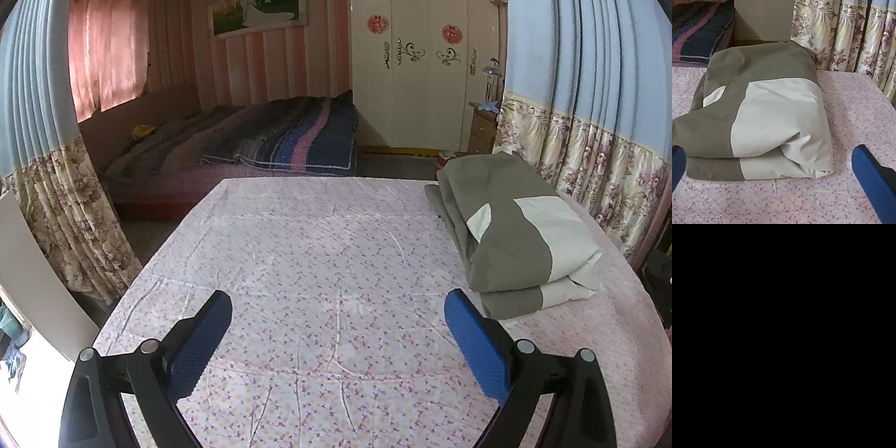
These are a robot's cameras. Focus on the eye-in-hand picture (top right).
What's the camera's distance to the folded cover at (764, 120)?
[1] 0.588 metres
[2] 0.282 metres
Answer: 2
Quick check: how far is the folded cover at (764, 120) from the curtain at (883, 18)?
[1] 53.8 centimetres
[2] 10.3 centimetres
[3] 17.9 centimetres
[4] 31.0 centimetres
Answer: 1
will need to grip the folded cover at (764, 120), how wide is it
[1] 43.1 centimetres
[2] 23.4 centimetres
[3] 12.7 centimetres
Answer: 2
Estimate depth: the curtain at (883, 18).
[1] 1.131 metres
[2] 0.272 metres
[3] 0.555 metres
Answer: 3
